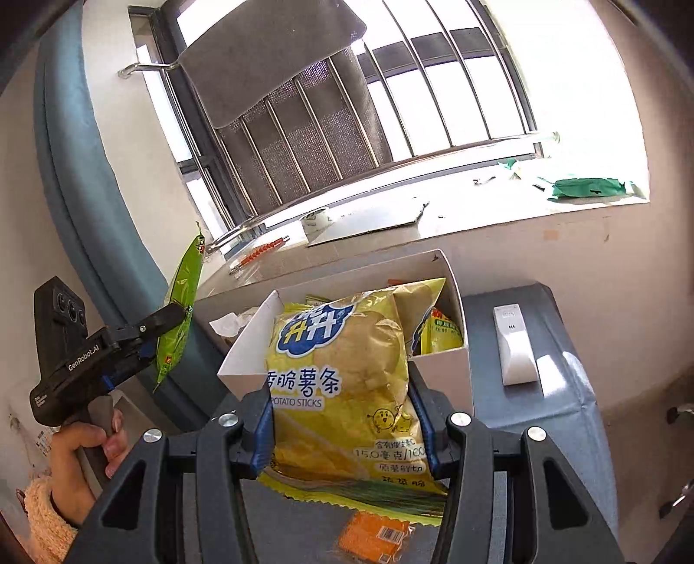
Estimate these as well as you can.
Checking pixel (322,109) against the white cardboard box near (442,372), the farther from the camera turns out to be pixel (322,109).
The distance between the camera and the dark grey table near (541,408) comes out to 0.212 metres.
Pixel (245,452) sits 0.066 metres from the camera.
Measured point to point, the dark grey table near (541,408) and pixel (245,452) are 0.296 metres apart.
